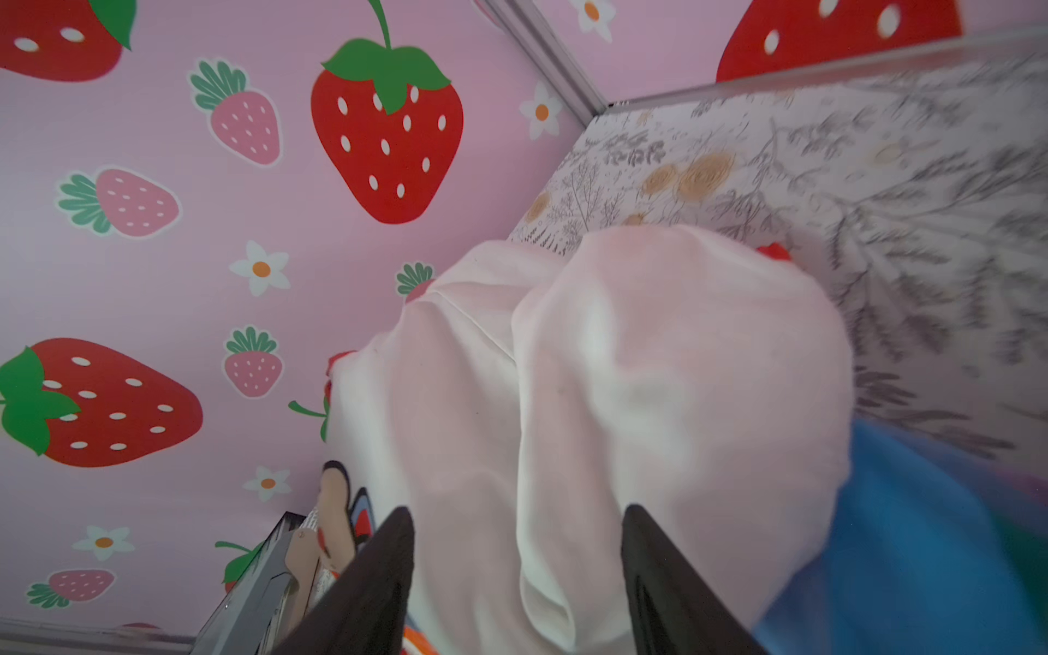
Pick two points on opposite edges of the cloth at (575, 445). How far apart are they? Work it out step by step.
Physical span ~ 18.7 cm
Edges: (348, 471), (850, 415)
Apparent span = sqrt((850 - 348)**2 + (471 - 415)**2) = 505 px
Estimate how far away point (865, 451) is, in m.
0.105
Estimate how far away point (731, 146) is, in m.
0.245
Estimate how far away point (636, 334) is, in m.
0.133
